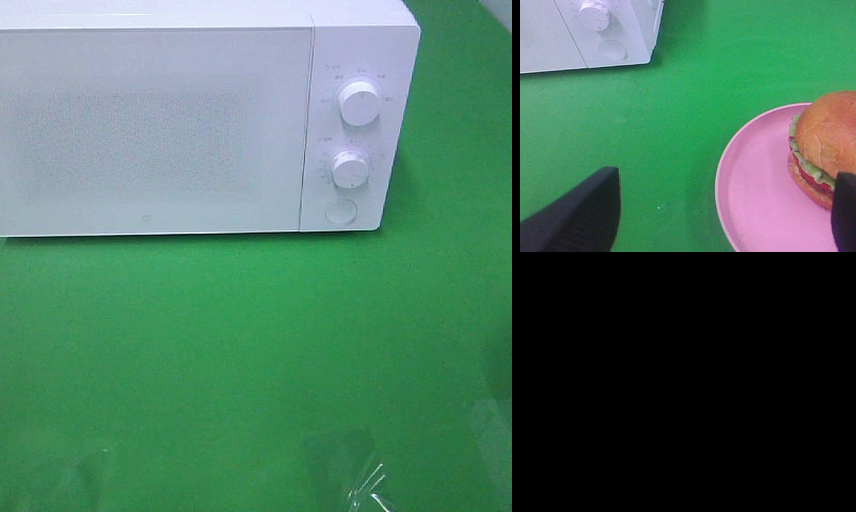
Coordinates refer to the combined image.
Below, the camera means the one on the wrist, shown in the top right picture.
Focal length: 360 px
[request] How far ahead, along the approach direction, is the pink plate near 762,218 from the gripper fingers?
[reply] About 20.4 centimetres along the axis.
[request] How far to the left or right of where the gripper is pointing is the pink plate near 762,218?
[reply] Something like 3.8 centimetres right.
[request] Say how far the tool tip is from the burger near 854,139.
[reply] I estimate 20.6 centimetres.
